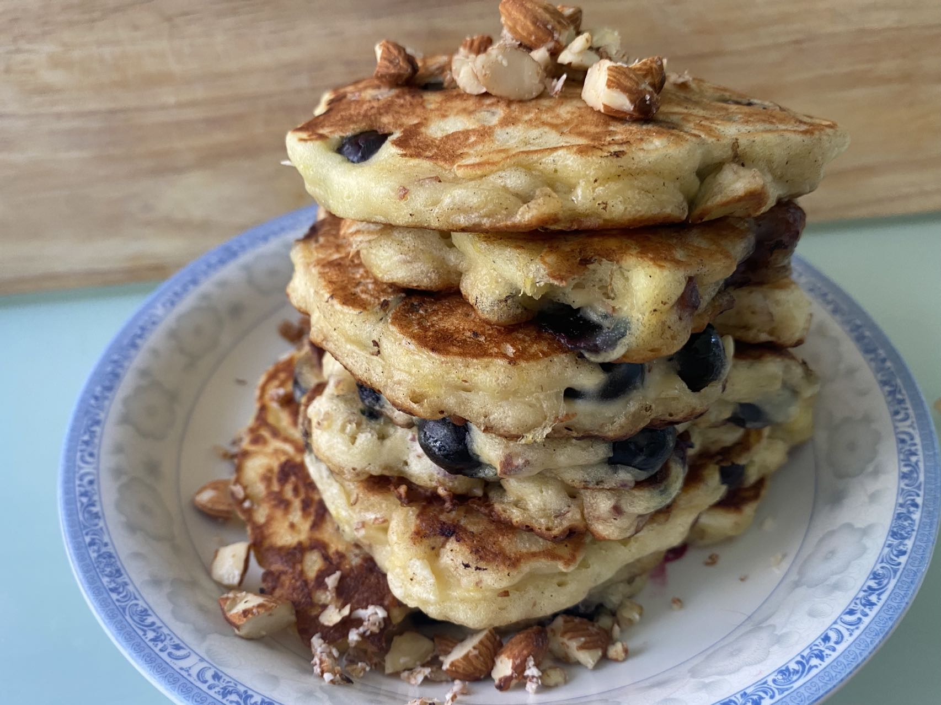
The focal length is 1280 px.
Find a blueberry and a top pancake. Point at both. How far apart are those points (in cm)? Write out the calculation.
Blueberry: at (582, 329), depth ≈ 22.6 cm
Top pancake: at (558, 158), depth ≈ 21.7 cm
Offset in the image plane ≈ 2.9 cm
Depth offset = 22.6 - 21.7 = 0.9 cm
Straight-line distance = √(offset in the image plane² + depth offset²) = √(2.9² + 0.9²) = 3.0 cm
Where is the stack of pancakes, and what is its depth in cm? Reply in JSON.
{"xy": [549, 330], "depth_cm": 23.2}
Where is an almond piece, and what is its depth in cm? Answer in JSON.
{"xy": [619, 91], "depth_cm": 23.1}
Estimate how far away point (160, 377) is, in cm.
31.0
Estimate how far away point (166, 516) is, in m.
0.28
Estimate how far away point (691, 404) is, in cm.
24.2
